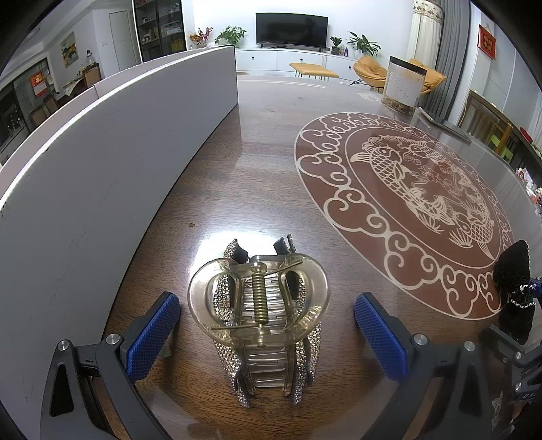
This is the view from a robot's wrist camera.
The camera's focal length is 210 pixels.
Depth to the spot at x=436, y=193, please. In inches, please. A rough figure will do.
7 inches.
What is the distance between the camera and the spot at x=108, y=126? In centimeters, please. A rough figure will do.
8 centimeters.
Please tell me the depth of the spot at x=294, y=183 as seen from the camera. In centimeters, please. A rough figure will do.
17 centimeters.
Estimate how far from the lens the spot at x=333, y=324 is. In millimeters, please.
108 millimeters.
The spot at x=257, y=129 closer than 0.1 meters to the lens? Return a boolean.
False
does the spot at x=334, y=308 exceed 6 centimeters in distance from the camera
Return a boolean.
True
